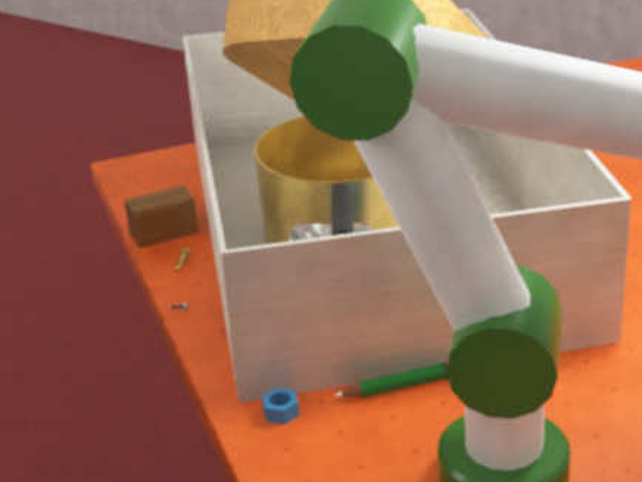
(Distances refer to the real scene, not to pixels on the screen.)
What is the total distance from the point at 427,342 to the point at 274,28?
1.212ft

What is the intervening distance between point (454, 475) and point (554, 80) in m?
0.352

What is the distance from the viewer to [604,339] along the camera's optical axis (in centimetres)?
121.0

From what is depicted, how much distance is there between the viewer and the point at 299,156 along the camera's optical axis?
4.918ft

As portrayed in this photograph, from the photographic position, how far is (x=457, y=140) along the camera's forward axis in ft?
5.456

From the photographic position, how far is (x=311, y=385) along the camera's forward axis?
117.6 cm

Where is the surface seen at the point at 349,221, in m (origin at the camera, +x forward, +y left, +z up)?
(1.189, -0.029, 0.019)

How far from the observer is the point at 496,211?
1.474 meters

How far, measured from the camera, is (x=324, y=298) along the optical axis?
1.130 meters

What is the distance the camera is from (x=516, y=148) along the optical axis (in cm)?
148.9

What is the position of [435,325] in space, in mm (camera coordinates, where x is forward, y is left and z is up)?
(1166, -113, -83)

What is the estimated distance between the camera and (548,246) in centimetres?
114.3

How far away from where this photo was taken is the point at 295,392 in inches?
45.32

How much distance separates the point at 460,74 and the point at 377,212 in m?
0.492

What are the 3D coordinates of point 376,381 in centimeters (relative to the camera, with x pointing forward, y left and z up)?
(116.0, -5.4, -13.8)
